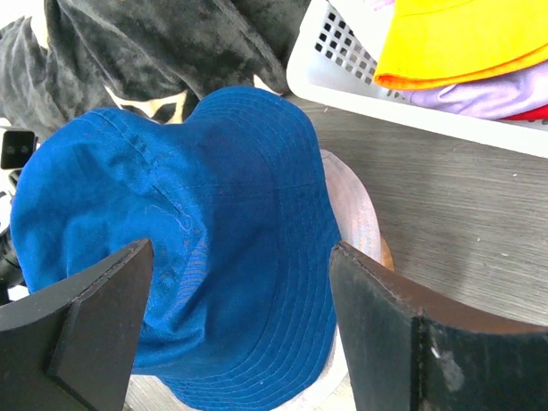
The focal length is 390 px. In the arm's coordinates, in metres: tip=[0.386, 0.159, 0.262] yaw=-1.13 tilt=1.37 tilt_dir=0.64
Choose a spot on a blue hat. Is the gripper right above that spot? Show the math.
Blue hat: pixel (185, 215)
Spot straight below the gripper: (453, 312)
Error right in the image ≈ -0.050 m
Error up in the image ≈ 0.030 m
Image right, in the arm's axes = (cos(yaw), sin(yaw)) = (cos(-1.13), sin(-1.13)) = (0.427, -0.904)
Image up, in the arm's axes = (-sin(yaw), cos(yaw)) = (0.904, 0.427)
Move = error right × image right + error up × image up = -0.050 × (0.427, -0.904) + 0.030 × (0.904, 0.427) = (0.006, 0.058) m
New position = tip + move = (0.386, 0.159) + (0.006, 0.058) = (0.392, 0.217) m
Distance to move = √(0.006² + 0.058²) = 0.058 m
Lined up (within 0.02 m)? 0.058 ≥ 0.02, so no
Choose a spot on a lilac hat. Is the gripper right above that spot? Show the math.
Lilac hat: pixel (516, 86)
Spot straight below the gripper: (453, 312)
Error right in the image ≈ 0.091 m
Error up in the image ≈ 0.147 m
Image right, in the arm's axes = (cos(yaw), sin(yaw)) = (cos(-1.13), sin(-1.13)) = (0.427, -0.904)
Image up, in the arm's axes = (-sin(yaw), cos(yaw)) = (0.904, 0.427)
Move = error right × image right + error up × image up = 0.091 × (0.427, -0.904) + 0.147 × (0.904, 0.427) = (0.172, -0.019) m
New position = tip + move = (0.386, 0.159) + (0.172, -0.019) = (0.558, 0.140) m
Distance to move = √(0.172² + (-0.019)²) = 0.173 m
Lined up (within 0.02 m)? 0.173 ≥ 0.02, so no
